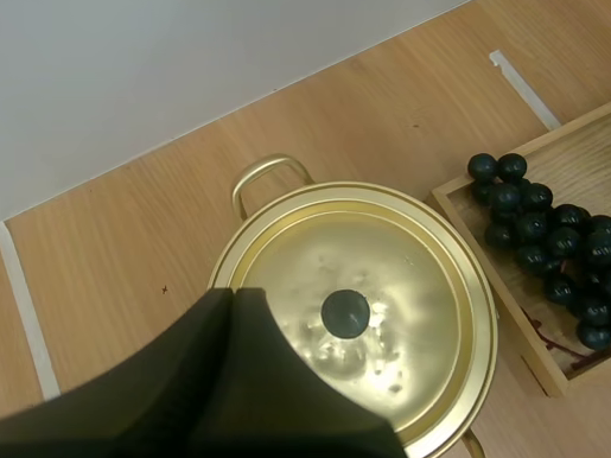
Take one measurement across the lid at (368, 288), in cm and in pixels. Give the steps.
True span ≈ 16.4 cm
Edge pixels: (273, 203), (485, 393)
Span in pixels = √((485 - 273)² + (393 - 203)²) = 285 px
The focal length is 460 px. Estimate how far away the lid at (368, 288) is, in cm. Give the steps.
Distance from the camera = focal length · true span / span in pixels = 460 · 16.4 / 285 = 26.5 cm
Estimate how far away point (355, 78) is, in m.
0.412
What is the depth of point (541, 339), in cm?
31.9
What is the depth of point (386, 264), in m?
0.282
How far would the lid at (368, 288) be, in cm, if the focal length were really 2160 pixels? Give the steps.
Distance from the camera = focal length · true span / span in pixels = 2160 · 16.4 / 285 = 124.3 cm
